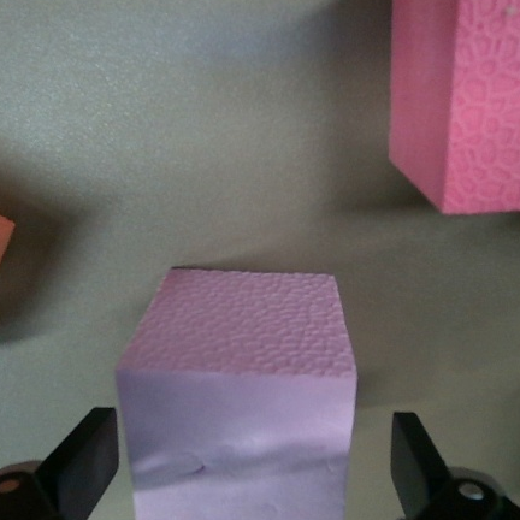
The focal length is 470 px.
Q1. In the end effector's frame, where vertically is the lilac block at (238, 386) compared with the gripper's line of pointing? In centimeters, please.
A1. up by 3.7 cm

